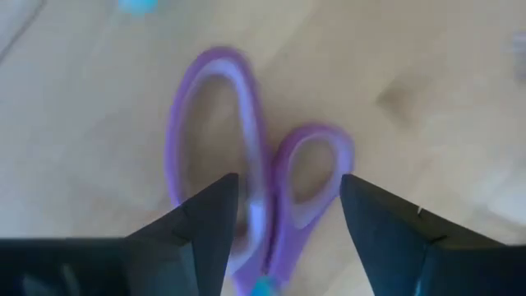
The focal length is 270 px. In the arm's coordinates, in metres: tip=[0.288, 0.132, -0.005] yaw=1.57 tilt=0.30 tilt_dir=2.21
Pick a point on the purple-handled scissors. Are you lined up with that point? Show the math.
Purple-handled scissors: at (246, 164)
Where the gripper would land: (287, 193)
Gap right in the image: about -0.017 m
Gap up in the image: about 0.013 m
Image right, in the arm's axes = (cos(yaw), sin(yaw)) = (cos(1.57), sin(1.57)) = (0.001, 1.000)
Image up, in the arm's axes = (-sin(yaw), cos(yaw)) = (-1.000, 0.001)
Move = gap right * image right + gap up * image up = -0.017 * (0.001, 1.000) + 0.013 * (-1.000, 0.001) = (-0.013, -0.017) m
Target = tip + move = (0.288, 0.132) + (-0.013, -0.017) = (0.275, 0.115) m
Length of the move = sqrt((-0.013)^2 + (-0.017)^2) = 0.021 m
Lined up (within 0.02 m)? 0.021 >= 0.02, so no
